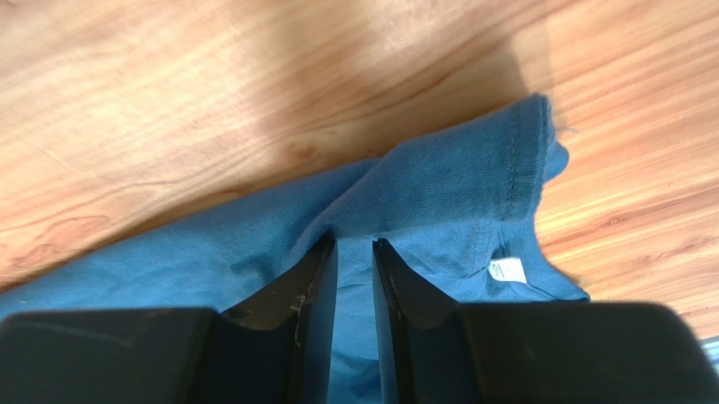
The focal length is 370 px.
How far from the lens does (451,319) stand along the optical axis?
3.7cm

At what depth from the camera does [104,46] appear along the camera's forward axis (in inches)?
3.70

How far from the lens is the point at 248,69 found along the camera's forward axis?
0.341 feet

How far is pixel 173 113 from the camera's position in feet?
0.361

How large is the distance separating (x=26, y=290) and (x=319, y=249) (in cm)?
13.7

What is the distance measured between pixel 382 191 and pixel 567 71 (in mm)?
71

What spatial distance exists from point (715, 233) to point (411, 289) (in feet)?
0.712

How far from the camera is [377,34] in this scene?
10.2 cm

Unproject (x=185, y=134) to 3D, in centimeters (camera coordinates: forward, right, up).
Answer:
(11.6, -5.6, 2.2)

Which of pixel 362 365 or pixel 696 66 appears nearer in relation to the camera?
pixel 696 66

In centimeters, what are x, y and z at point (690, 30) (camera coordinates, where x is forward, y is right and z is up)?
(11.3, 10.2, 5.3)

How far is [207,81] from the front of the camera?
0.105 meters

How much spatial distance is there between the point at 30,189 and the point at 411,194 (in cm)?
13.1

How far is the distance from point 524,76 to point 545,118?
0.053ft

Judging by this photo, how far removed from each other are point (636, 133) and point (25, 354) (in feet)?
0.591

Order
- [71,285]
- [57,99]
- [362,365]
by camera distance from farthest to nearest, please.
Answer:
[362,365] > [71,285] > [57,99]

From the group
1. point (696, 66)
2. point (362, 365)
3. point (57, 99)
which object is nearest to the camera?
point (57, 99)

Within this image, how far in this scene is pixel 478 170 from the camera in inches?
4.72

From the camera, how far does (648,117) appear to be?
0.447 feet

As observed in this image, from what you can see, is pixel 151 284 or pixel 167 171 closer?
pixel 167 171

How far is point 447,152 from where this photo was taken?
0.393 ft

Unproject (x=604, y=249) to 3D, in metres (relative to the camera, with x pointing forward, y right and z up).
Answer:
(0.201, 0.135, -0.026)

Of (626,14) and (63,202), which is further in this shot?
(63,202)
